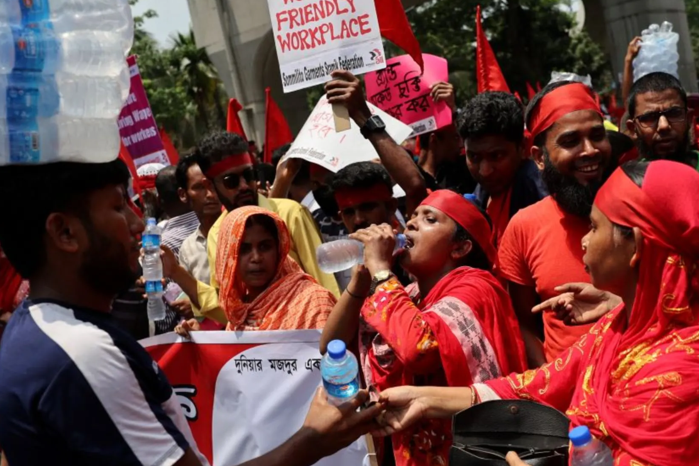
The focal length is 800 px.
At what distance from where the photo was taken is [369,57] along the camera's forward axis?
4172mm

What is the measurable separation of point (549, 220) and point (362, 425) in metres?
1.35

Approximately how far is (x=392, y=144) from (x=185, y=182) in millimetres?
1991

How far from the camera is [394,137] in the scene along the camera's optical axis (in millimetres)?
5052

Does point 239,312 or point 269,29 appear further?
point 269,29

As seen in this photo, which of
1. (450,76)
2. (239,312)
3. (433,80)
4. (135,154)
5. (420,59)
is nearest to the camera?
(239,312)

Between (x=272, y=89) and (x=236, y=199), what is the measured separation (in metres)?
16.6

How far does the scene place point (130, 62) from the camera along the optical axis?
705cm

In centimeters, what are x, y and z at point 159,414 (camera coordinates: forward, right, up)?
(183, -43, -41)

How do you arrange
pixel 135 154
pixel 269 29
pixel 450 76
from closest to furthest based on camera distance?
pixel 135 154
pixel 269 29
pixel 450 76

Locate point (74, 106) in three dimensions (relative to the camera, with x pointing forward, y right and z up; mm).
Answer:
(1995, -667, 308)

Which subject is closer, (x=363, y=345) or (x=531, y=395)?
(x=531, y=395)

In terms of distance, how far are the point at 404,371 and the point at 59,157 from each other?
136 cm

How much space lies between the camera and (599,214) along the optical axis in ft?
6.71

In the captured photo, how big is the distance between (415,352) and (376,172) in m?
1.31

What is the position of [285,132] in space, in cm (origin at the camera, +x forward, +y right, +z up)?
(884, -70, 110)

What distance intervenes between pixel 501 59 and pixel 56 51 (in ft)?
117

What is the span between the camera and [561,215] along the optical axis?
3087 mm

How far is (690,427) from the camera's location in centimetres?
174

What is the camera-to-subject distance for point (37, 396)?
176 centimetres

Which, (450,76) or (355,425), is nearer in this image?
(355,425)

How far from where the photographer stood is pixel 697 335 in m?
1.86

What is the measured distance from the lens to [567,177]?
3132 millimetres
